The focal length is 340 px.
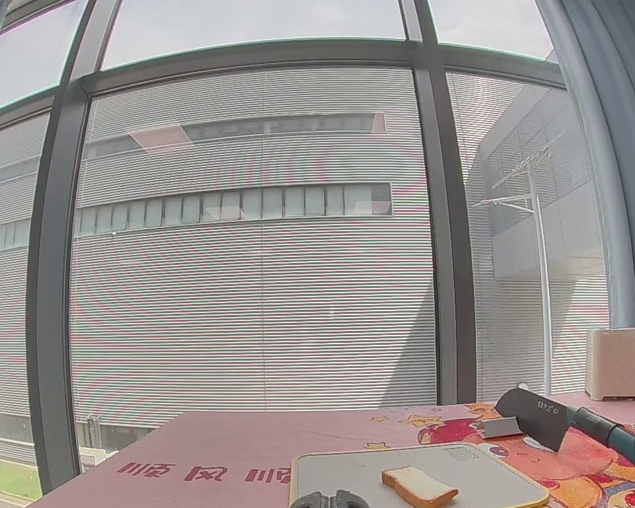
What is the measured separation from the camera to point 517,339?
994 millimetres

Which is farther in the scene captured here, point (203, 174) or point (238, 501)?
point (203, 174)

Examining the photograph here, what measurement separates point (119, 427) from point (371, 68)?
1563 millimetres

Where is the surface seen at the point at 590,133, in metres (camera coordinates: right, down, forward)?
(0.967, -0.480, 1.045)

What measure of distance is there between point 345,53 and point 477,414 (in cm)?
127.0

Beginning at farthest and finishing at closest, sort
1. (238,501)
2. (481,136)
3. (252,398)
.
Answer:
1. (481,136)
2. (252,398)
3. (238,501)

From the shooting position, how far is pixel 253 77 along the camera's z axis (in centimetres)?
124.7

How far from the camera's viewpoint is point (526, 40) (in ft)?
4.273

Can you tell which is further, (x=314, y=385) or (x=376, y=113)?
(x=376, y=113)

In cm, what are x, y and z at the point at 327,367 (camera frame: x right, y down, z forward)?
(3.1, 34.3, 100.5)

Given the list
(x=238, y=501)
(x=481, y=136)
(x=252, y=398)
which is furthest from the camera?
(x=481, y=136)

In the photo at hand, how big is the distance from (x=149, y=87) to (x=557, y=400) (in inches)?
65.81

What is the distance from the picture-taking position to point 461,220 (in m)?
1.046

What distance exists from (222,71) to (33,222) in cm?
89.1

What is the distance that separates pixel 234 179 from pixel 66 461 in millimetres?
1179

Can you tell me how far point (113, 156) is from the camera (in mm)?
1197

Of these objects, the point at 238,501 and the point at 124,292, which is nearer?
the point at 238,501

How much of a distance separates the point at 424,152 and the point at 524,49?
0.770 m

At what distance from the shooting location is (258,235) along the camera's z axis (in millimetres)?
1102

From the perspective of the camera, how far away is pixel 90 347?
1.032m

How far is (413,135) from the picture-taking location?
1180 mm

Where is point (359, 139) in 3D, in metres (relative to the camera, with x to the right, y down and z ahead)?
(0.142, -0.391, 1.174)

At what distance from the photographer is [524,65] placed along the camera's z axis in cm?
123.0
